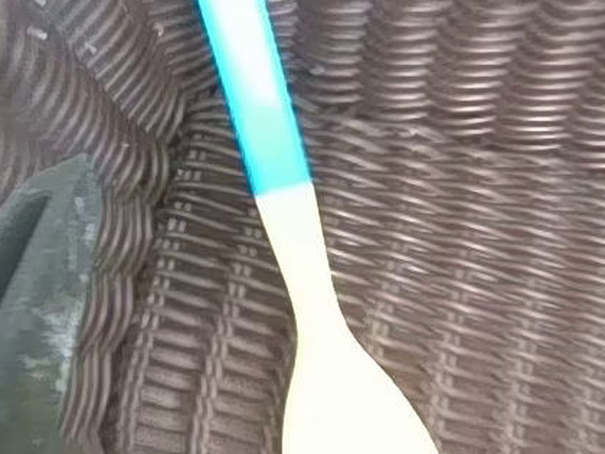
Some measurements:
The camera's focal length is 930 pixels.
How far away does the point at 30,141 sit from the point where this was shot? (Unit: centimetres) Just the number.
22.0
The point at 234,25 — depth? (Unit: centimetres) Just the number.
24.5
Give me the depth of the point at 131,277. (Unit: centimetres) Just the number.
27.3
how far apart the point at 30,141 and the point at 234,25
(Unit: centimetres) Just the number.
6.1
